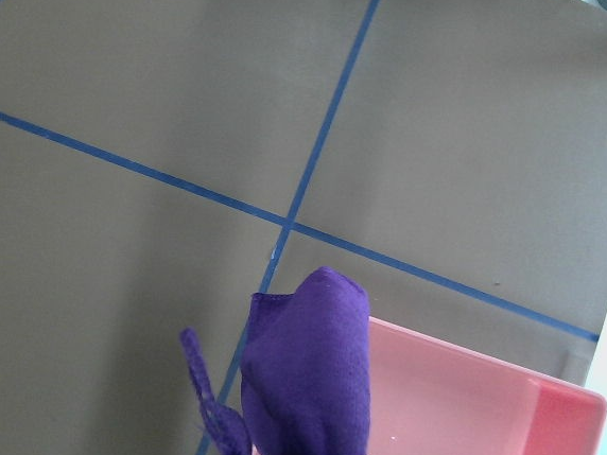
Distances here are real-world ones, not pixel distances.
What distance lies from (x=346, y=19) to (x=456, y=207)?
26.4 centimetres

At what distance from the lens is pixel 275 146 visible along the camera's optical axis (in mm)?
573

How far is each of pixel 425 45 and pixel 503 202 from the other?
0.214 meters

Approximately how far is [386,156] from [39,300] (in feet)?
1.383

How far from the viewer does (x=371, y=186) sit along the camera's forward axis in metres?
0.579

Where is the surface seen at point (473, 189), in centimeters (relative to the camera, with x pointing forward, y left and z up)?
(58.9, -20.5, 4.6)

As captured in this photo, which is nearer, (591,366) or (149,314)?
(149,314)

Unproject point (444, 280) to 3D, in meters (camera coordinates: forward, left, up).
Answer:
(0.577, -0.165, -0.062)

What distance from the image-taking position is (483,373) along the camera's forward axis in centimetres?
56.8

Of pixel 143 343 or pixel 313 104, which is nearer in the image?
pixel 143 343

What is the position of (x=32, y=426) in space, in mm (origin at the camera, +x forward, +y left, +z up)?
(522, 287, -211)

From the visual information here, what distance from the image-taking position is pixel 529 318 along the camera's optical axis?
58.2 centimetres

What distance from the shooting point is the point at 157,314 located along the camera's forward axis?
54.5 centimetres

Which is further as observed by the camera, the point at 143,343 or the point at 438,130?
the point at 438,130

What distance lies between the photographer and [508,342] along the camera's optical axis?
577mm

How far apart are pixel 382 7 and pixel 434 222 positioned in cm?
27.0

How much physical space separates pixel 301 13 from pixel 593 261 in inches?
18.29

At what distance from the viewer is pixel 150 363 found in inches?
21.23

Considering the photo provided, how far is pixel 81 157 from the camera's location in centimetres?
55.3

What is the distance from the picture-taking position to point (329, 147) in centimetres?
57.9

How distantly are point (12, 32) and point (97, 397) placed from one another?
1.383 ft
